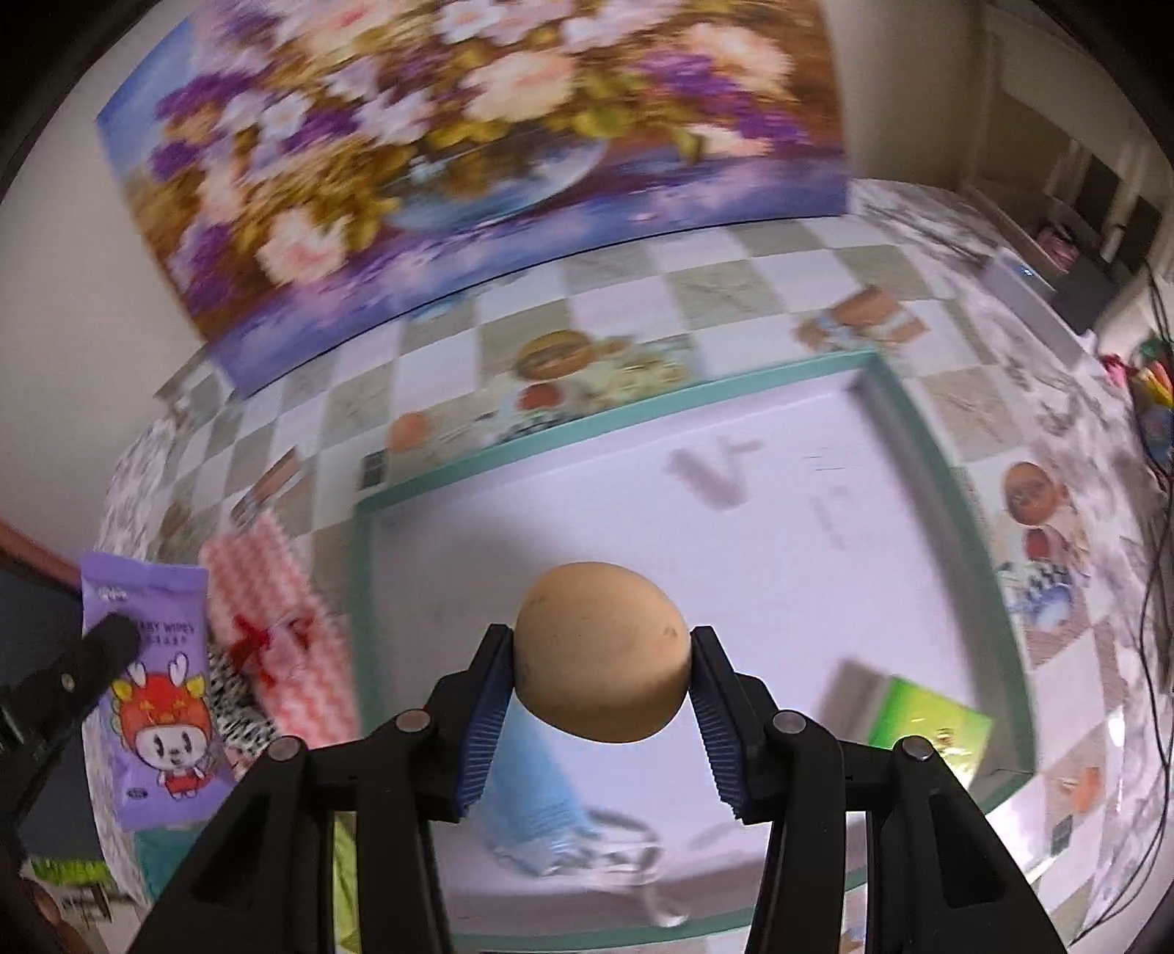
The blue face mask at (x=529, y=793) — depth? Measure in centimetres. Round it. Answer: around 15 centimetres
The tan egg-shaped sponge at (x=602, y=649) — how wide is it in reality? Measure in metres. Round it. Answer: around 0.04 metres
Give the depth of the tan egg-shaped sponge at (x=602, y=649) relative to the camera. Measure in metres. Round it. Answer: around 0.10 metres
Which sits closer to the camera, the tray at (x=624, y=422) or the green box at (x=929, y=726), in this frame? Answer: the green box
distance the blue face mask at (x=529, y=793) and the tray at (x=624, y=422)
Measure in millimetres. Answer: around 171 millimetres
